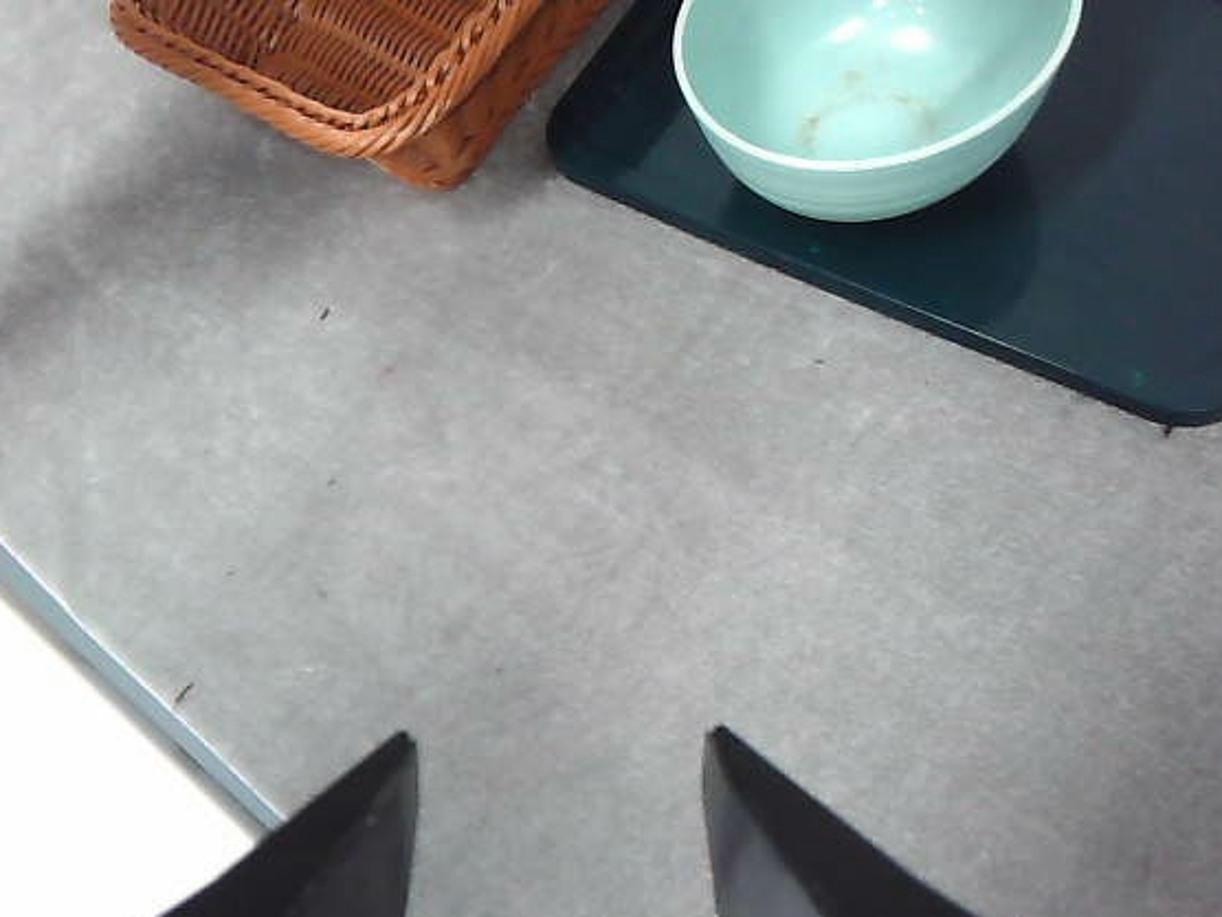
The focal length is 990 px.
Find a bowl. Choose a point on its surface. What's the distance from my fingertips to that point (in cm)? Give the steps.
Where the fingertips would meet: at (563, 762), depth ≈ 12.3 cm
Bowl: at (869, 100), depth ≈ 36.1 cm
Ahead = object depth − fingertip depth = 36.1 − 12.3 = 23.8 cm
Right of the fingertips ≈ 11.2 cm
Down from the fingertips ≈ -18.4 cm
Straight-line distance = √(ahead² + right² + down²) = √(23.8² + 11.2² + (-18.4)²) = 32.1 cm
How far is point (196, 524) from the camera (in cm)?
38.1
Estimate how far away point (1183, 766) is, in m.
0.259
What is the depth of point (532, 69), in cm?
40.0
